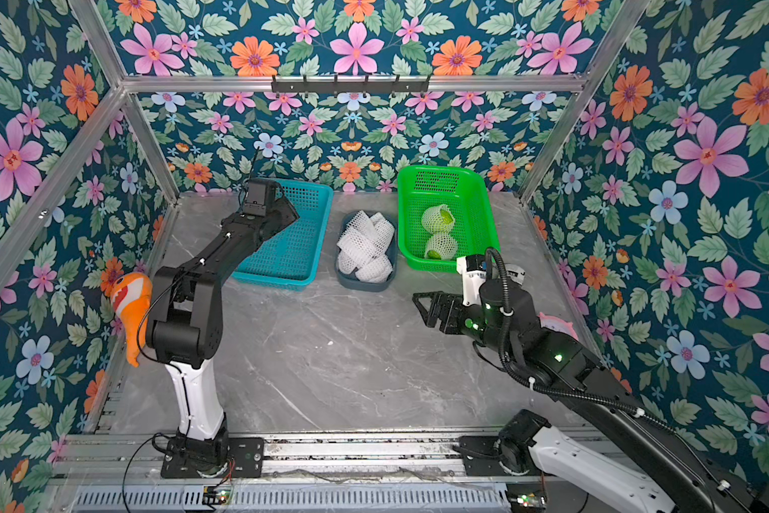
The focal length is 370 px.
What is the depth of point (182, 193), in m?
1.247
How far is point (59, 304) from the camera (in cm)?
77.6
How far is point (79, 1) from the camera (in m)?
0.784
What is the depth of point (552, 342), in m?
0.521
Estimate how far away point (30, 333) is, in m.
0.698
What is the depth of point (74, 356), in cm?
81.8
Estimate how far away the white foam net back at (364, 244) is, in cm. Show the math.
Edge pixels: (364, 278), (365, 211)
True size: about 19.9 cm
Size in pixels = sqrt((365 - 364)^2 + (278 - 211)^2) = 67 px
Depth = focal length * true size / size in pixels = 370 * 19.9 / 67 = 109.9 cm
